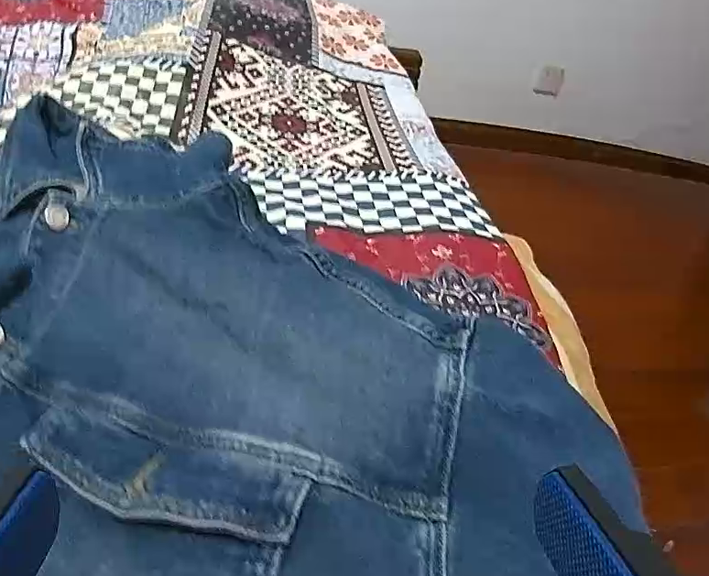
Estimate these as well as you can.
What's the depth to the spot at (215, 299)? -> ~0.322 m.
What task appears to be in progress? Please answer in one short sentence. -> The gripper appears to be about to handle or fold a garment lying on a bed.
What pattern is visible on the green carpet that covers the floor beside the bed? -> The floor is reddish-brown wood, not green carpet.
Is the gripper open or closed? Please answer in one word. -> Open
